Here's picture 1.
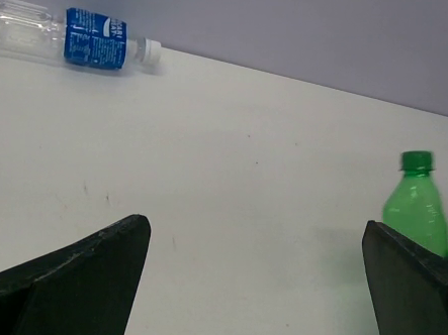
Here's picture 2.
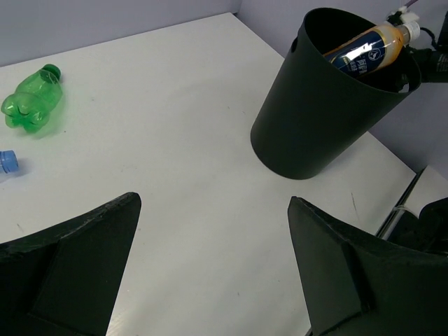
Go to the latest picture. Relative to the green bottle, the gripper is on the right.
